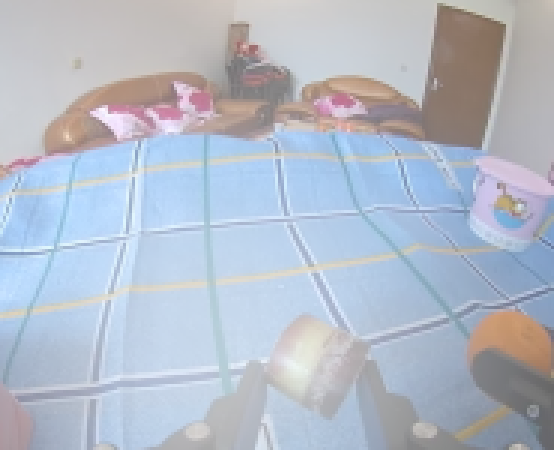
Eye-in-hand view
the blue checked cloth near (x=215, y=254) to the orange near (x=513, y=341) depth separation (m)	0.16
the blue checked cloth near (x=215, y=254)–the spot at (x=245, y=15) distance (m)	4.60
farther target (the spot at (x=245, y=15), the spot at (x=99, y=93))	spot at (x=245, y=15)
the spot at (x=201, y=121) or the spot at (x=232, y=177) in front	spot at (x=232, y=177)
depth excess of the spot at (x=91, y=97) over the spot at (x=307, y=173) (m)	1.72
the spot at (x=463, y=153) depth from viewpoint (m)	0.43
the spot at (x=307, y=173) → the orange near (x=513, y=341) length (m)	0.27
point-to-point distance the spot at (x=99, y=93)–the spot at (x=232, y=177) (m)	2.47
